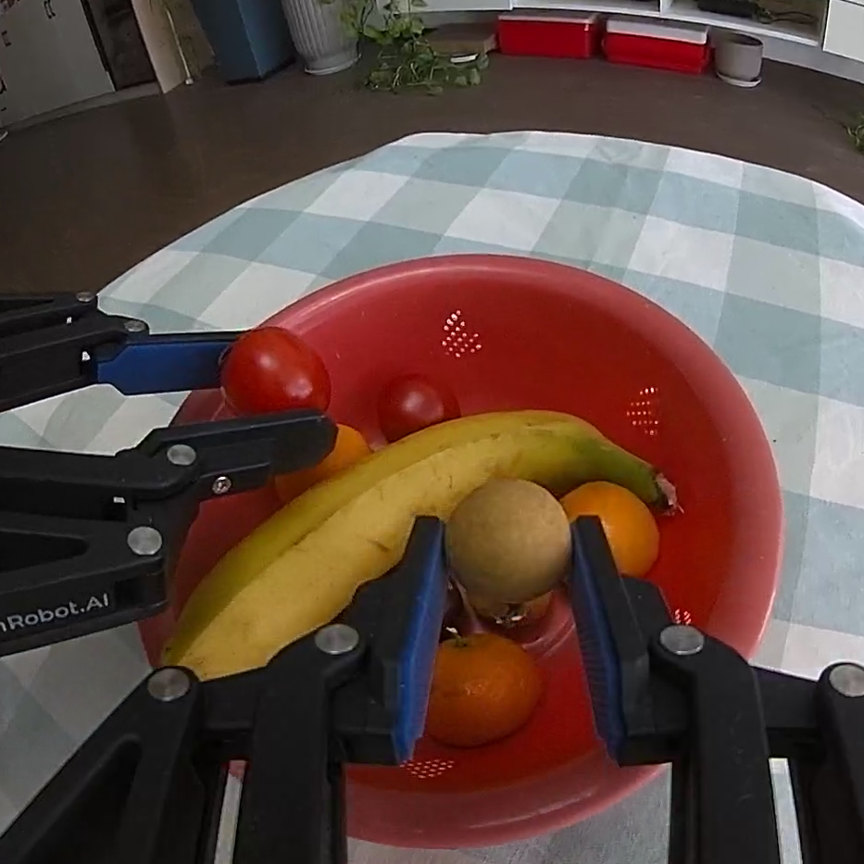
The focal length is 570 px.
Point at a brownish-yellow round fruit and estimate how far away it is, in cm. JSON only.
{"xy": [510, 531], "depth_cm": 10.7}
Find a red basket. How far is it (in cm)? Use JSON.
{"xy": [510, 330], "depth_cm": 21.8}
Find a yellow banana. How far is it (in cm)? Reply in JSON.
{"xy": [309, 585], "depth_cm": 13.4}
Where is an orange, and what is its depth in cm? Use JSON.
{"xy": [629, 522], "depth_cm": 16.8}
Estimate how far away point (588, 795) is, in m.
0.100
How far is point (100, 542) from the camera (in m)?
0.084
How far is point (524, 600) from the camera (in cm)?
10.9
